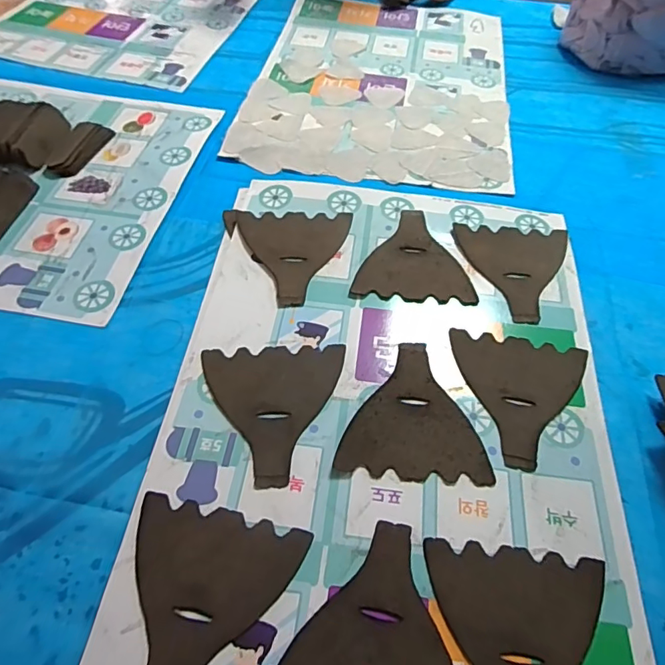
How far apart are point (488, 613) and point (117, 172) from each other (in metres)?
0.612

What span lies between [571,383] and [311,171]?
40.1cm

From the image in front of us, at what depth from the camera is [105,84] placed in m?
0.738

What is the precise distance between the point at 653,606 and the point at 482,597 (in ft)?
0.426

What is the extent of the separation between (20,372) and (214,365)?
6.99 inches

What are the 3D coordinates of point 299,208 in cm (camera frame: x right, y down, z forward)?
(-3.9, -14.7, 57.9)

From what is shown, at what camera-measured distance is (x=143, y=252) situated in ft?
1.793

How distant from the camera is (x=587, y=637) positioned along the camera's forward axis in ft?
1.134

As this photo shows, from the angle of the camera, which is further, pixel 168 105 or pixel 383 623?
pixel 168 105

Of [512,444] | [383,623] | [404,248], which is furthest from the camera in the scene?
[404,248]

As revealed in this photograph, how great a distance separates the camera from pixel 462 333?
48.5 centimetres

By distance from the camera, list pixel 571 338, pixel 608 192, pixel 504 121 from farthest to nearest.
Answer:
pixel 504 121, pixel 608 192, pixel 571 338

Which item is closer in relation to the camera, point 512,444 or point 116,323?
point 512,444

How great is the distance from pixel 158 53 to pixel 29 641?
79.8 centimetres

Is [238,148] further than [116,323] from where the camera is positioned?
Yes

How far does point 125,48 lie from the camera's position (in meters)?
0.795

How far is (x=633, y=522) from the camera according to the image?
1.280 feet

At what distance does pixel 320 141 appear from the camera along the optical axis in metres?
0.662

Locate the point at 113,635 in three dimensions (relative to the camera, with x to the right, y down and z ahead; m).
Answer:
(-0.148, 0.205, 0.344)

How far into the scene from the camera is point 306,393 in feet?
1.476

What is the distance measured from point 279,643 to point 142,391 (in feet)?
0.780

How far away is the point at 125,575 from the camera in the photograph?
365 mm

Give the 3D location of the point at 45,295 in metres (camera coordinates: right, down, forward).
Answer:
(-0.293, -0.039, 0.515)
